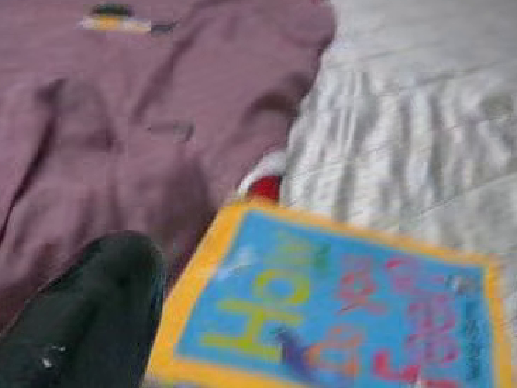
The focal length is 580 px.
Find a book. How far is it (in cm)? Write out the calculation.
Pixel: (351, 329)
Endpoints: (173, 289), (513, 376)
Apparent span = √((513 − 173)² + (376 − 289)²) = 351 px
True span ≈ 18.8 cm
Distance from the camera = focal length × true span / apparent span = 580 × 18.8 / 351 = 31.1 cm
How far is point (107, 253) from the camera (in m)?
0.088
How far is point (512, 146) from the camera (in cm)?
56.4
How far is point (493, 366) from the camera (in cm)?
30.8
